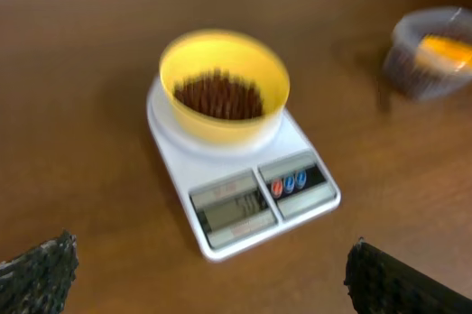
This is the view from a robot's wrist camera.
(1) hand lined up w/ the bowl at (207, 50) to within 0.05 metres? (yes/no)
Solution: Yes
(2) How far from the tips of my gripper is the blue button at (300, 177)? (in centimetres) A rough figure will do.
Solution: ~22 centimetres
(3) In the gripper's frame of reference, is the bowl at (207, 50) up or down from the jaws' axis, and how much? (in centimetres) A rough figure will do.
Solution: 3 centimetres up
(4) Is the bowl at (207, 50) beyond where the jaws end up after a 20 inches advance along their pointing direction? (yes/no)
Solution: No
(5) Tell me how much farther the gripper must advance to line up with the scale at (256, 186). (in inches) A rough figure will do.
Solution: ~7 inches
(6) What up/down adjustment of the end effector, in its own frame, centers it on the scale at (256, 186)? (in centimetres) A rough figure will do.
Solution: 8 centimetres down
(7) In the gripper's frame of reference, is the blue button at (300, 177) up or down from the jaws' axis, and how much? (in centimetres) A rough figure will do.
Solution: 8 centimetres down
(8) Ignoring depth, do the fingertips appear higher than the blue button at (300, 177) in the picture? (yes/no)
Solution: No
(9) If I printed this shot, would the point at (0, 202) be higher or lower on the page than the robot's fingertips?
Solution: Higher
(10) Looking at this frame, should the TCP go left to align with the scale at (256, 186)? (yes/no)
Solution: No
